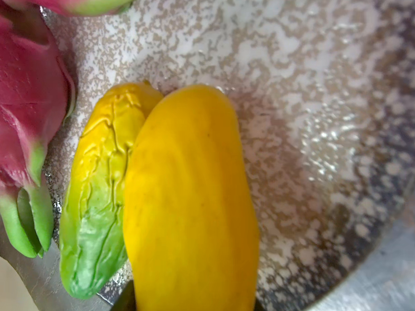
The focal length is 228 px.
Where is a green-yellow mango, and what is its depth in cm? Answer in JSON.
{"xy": [102, 192], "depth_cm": 11.1}
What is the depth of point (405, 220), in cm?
9.7
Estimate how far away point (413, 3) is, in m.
0.076
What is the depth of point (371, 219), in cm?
8.6
